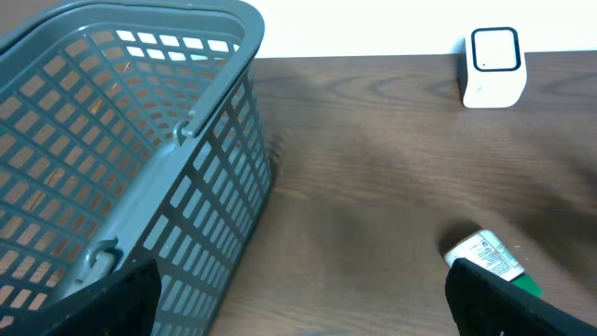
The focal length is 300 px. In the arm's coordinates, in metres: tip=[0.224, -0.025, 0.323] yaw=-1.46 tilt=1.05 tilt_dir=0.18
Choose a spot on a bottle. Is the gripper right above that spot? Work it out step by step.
Bottle: at (479, 247)
Going straight down, the gripper lands: below the picture
Error right in the picture: about 0.177 m
Error up in the picture: about 0.092 m
Picture right, in the arm's axes = (cos(yaw), sin(yaw)) = (cos(-1.46), sin(-1.46)) = (0.111, -0.994)
Picture up, in the arm's axes = (-sin(yaw), cos(yaw)) = (0.994, 0.111)
Move = error right * picture right + error up * picture up = 0.177 * (0.111, -0.994) + 0.092 * (0.994, 0.111) = (0.111, -0.166) m
New position = tip + move = (0.224, -0.025) + (0.111, -0.166) = (0.335, -0.191) m
Length of the move = sqrt(0.111^2 + (-0.166)^2) = 0.200 m
Lined up (within 0.02 m)? 0.200 >= 0.02, so no
